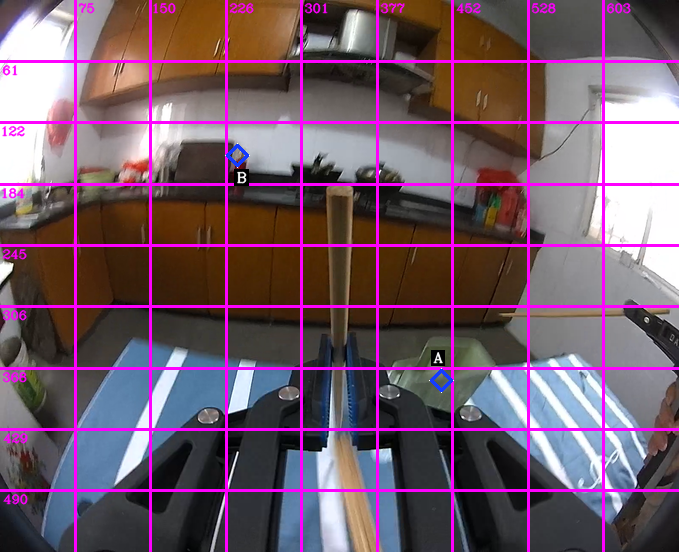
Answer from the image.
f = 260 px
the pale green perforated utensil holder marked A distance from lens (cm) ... 28
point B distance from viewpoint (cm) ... 160
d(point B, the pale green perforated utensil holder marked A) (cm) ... 184
